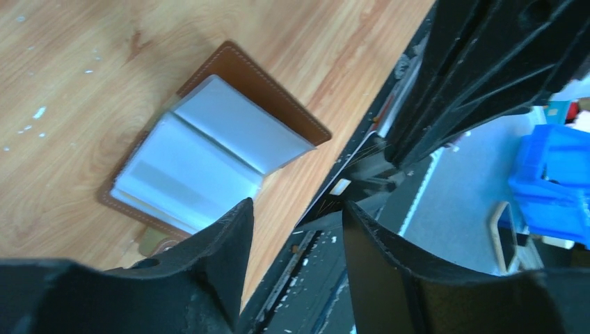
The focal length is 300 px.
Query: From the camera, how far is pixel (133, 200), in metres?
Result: Approximately 0.206m.
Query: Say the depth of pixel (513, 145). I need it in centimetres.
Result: 63.4cm from the camera.
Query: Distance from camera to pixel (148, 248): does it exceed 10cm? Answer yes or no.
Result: yes
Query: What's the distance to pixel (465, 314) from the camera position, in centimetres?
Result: 4.4cm.
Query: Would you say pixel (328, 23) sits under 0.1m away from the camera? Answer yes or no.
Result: no
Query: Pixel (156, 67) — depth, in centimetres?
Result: Maybe 21.8cm.
